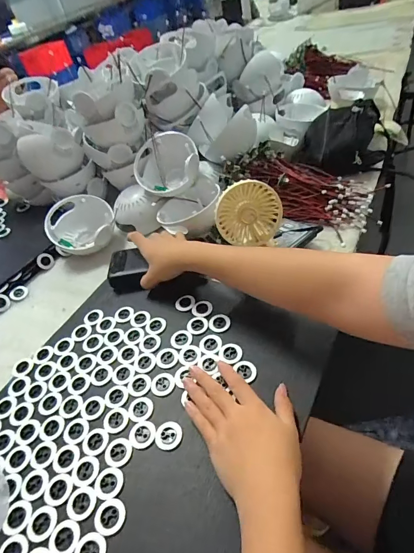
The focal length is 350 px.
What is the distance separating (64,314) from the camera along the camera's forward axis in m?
0.540

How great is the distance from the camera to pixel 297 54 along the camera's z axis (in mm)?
1136

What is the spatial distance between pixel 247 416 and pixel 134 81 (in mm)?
590

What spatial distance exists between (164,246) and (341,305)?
254 millimetres

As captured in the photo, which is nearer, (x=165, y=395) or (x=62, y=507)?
(x=62, y=507)

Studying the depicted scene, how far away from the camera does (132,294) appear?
0.539m

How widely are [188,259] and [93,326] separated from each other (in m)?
0.173

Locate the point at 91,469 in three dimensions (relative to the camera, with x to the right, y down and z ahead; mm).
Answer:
(-117, 196, 361)

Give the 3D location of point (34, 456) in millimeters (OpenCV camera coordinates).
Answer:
(-185, 192, 381)

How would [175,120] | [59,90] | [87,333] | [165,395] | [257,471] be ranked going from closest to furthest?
[257,471]
[165,395]
[87,333]
[175,120]
[59,90]

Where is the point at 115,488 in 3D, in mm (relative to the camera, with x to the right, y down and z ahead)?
(-89, 205, 344)

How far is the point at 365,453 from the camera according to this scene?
0.513 metres

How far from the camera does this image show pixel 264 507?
0.285m

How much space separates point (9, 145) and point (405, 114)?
196.7cm

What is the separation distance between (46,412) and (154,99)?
21.38 inches

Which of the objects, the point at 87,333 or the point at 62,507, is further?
the point at 87,333

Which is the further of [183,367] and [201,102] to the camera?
[201,102]

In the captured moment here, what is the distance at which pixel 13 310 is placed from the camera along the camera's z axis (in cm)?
57.0

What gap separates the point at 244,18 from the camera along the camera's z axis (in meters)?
1.823

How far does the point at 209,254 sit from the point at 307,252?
0.127 metres

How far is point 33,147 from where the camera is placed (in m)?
0.629

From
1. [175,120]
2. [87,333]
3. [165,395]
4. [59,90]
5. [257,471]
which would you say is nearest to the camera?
[257,471]

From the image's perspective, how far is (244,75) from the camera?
0.746 m
